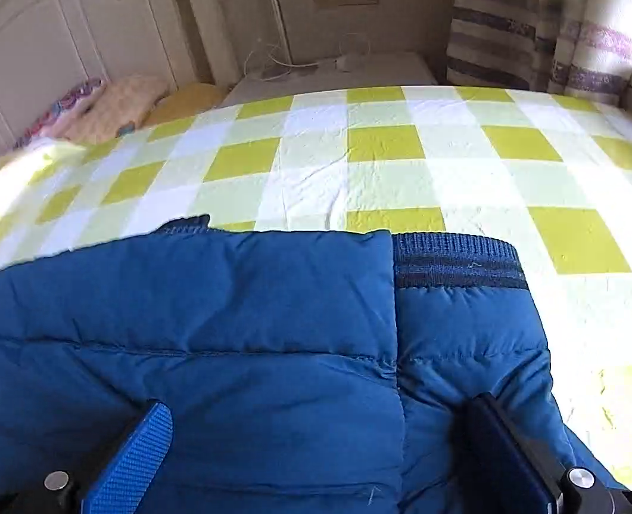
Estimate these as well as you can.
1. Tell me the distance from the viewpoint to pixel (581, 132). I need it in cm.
Approx. 26.3 centimeters
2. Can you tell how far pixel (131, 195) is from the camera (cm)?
Approx. 28.9 centimeters
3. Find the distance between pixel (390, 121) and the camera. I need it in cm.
Approx. 29.5 centimeters
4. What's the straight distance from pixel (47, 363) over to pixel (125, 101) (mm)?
Approx. 992 millimeters
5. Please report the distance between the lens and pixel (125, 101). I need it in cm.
Approx. 86.9 centimeters
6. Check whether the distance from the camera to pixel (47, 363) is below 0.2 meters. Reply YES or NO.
YES
